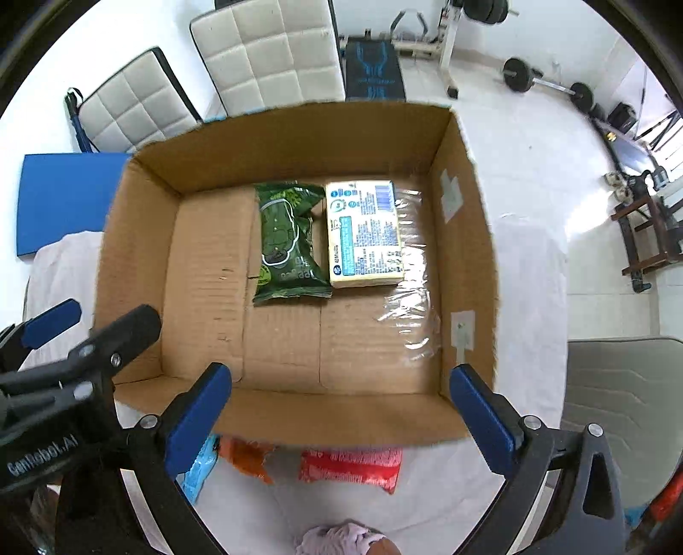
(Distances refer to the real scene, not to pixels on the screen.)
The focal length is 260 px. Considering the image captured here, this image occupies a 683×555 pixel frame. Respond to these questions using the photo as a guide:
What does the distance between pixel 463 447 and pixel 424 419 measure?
12.0cm

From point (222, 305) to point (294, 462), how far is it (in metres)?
0.192

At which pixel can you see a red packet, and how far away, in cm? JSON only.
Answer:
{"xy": [350, 468], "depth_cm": 21.7}

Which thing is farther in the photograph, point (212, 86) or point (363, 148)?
point (212, 86)

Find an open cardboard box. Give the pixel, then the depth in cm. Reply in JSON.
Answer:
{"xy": [128, 256], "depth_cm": 21.8}

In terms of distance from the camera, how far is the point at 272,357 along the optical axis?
0.839ft

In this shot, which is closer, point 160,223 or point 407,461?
point 407,461

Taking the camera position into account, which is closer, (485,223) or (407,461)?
(485,223)

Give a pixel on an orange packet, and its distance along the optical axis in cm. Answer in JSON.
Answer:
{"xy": [248, 459], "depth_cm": 21.9}

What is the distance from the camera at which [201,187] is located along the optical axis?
11.19 inches

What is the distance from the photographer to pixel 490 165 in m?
1.051

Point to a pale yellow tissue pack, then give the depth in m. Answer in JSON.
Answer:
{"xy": [363, 233], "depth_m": 0.215}

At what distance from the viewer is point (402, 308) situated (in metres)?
0.252

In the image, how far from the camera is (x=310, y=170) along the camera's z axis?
0.271 m

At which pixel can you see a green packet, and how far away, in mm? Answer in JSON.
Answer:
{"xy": [288, 243], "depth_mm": 228}

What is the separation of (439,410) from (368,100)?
0.848ft

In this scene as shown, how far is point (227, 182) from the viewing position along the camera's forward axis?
281mm

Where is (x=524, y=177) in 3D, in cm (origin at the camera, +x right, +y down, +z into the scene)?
(97.0, -59.1, 103.0)

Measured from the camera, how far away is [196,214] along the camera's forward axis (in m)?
0.289

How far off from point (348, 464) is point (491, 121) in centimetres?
170.4

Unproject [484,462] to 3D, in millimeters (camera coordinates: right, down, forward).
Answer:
(169, 200, 224)

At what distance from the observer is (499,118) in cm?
110.7
